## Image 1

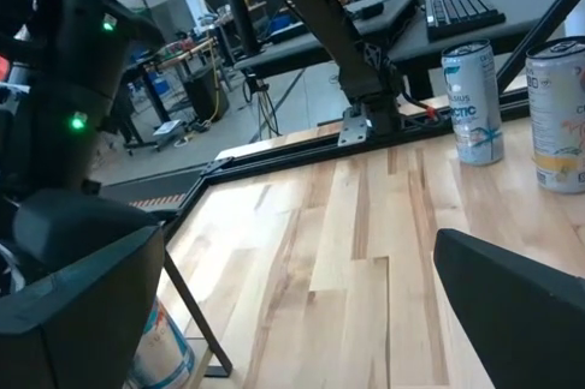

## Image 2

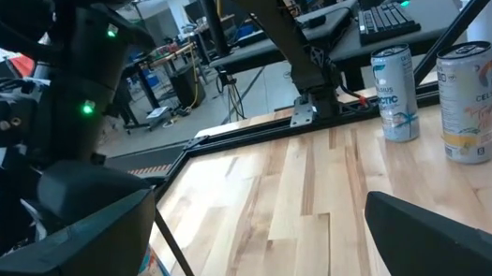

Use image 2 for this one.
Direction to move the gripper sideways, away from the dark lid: left.
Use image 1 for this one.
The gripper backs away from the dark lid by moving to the left.
